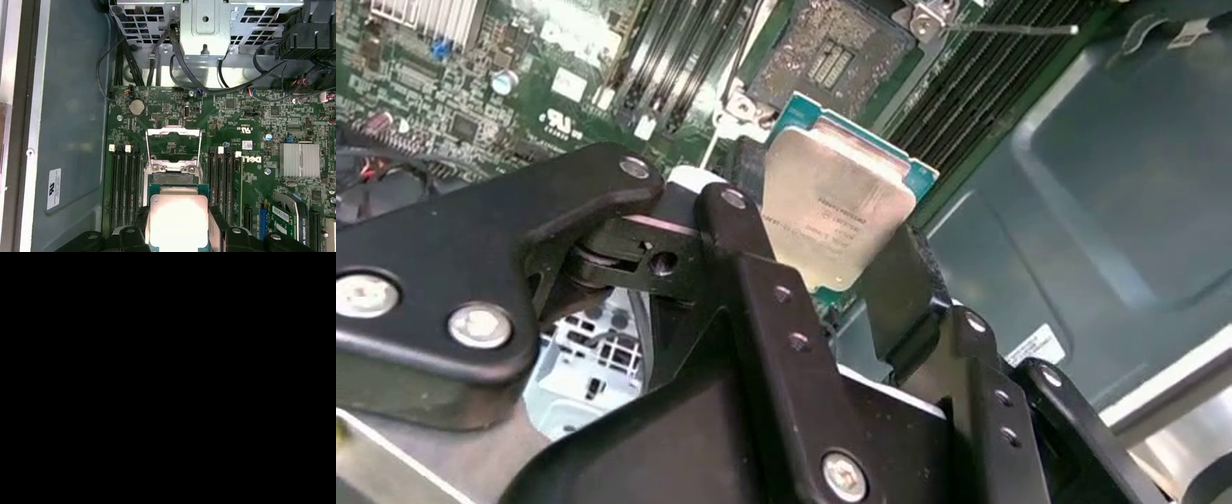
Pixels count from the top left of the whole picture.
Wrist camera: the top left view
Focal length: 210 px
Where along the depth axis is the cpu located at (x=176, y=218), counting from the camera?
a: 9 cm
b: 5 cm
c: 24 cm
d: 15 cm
d
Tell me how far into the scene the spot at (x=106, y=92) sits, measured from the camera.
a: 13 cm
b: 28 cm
b
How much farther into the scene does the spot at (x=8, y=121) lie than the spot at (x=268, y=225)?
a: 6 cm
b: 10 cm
a
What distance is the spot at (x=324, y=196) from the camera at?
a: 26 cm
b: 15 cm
a
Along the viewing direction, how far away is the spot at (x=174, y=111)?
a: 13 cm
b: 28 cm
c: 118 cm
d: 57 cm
b
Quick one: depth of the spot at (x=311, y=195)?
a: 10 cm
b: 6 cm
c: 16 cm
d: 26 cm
d
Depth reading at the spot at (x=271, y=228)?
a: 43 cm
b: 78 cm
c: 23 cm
c
